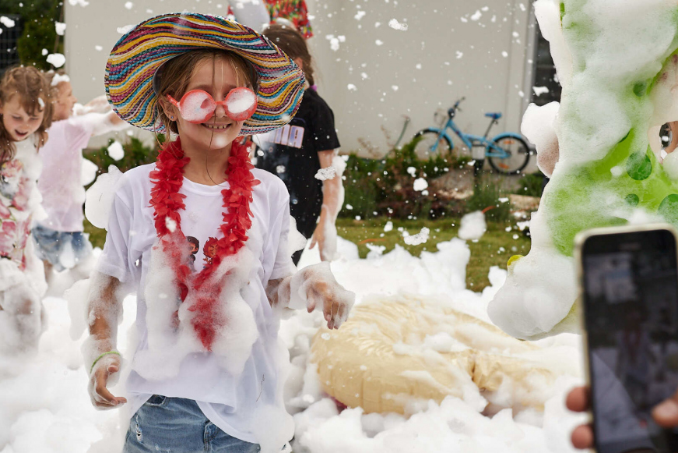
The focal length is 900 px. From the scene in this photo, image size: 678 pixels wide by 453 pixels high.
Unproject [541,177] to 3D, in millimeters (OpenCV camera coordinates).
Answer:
(2172, -530, 9711)

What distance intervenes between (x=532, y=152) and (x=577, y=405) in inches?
388

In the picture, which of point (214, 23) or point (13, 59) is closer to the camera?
point (214, 23)

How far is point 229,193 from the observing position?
92.7 inches

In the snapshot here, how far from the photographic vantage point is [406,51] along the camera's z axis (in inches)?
412

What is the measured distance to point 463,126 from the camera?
427 inches

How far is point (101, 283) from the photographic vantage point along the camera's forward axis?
238 cm

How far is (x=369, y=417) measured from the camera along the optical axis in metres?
3.96

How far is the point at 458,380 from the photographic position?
406cm

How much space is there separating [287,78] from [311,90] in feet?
6.09

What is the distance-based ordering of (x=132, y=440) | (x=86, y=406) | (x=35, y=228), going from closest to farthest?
(x=132, y=440) → (x=86, y=406) → (x=35, y=228)

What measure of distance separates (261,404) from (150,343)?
34 centimetres

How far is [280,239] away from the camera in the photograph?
2.54m

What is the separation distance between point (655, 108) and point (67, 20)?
29.0ft

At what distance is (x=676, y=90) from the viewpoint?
7.05 feet

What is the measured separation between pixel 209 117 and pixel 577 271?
4.86ft

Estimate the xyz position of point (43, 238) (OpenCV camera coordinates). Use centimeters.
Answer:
(-168, 7, 507)

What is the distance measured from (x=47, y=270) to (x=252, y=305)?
3330 mm

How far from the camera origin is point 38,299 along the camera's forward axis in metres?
4.41

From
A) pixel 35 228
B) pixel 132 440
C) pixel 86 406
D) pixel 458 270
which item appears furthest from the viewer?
pixel 458 270

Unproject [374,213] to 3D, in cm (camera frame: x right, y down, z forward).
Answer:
(34, -13, 862)

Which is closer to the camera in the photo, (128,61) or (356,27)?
(128,61)

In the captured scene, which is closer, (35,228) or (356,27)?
(35,228)
